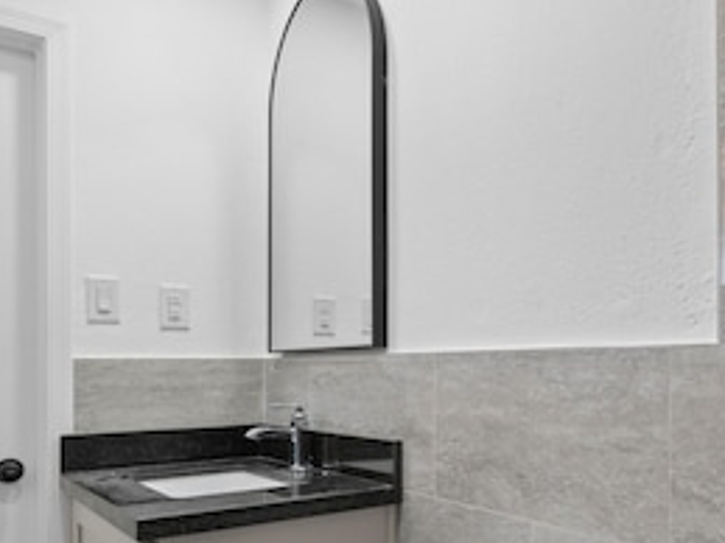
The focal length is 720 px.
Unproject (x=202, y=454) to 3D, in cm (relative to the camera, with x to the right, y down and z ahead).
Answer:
(-44, 54, 216)

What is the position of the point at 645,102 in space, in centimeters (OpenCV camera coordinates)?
(44, -26, 109)

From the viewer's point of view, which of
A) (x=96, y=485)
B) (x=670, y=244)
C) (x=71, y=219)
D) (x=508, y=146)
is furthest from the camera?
(x=71, y=219)

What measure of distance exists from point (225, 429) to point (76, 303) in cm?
51

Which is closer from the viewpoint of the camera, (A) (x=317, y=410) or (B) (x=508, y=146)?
(B) (x=508, y=146)

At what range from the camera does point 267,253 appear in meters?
2.28

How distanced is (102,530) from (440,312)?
0.88m

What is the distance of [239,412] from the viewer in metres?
2.24

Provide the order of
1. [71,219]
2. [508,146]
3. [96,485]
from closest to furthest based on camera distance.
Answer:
[508,146] < [96,485] < [71,219]

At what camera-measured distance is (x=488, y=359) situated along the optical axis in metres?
1.32

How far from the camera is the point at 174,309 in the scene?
2208 millimetres

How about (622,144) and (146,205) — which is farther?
(146,205)

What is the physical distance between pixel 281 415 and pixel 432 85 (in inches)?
40.6

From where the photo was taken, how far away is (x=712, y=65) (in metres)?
0.99

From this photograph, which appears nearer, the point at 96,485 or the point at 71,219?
the point at 96,485

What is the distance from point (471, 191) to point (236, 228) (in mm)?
1059

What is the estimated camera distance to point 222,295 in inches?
90.1

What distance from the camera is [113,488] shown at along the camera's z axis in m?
1.70

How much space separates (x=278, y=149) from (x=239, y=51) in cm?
37

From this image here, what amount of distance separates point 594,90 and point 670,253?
323 mm

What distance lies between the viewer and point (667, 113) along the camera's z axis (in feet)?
3.44

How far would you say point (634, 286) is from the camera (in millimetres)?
1068

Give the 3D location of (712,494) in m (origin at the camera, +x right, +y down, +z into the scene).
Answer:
(0.48, 0.30, 0.88)
